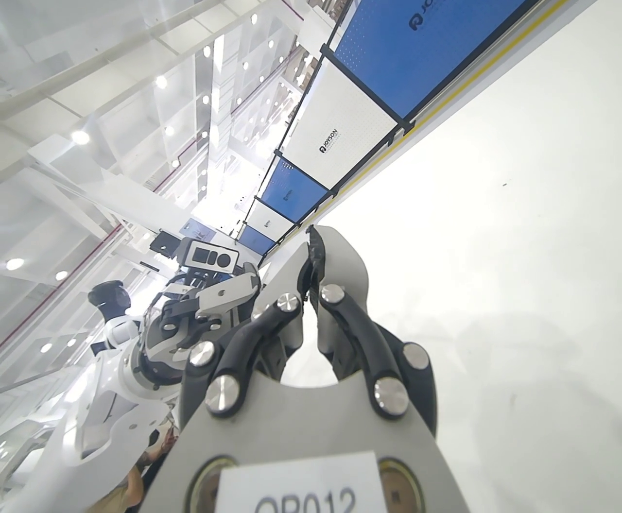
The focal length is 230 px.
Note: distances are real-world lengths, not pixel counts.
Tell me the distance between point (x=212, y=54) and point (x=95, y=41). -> About 262.0 cm, straight-line.
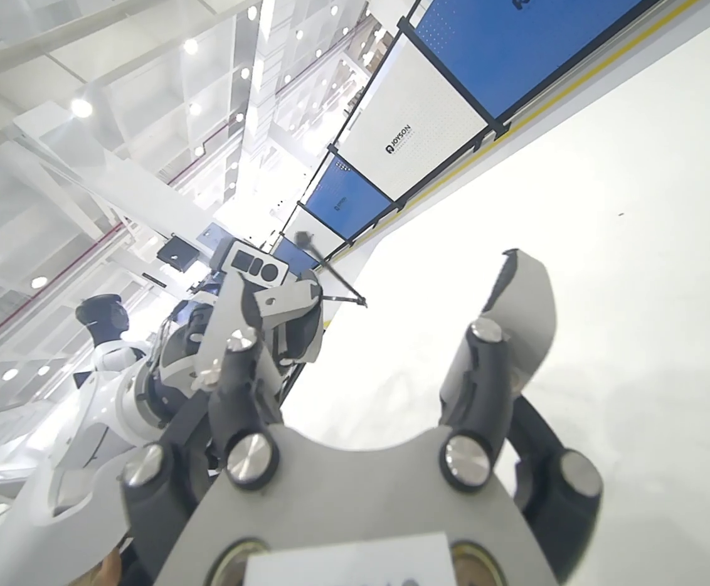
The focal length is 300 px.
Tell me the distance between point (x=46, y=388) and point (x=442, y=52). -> About 895.9 cm, straight-line.
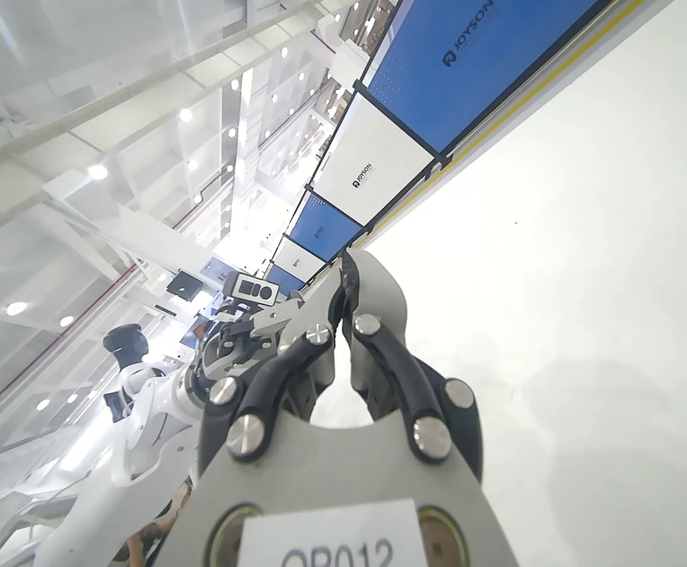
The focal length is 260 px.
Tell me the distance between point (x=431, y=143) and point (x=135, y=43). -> About 578.8 cm, straight-line.
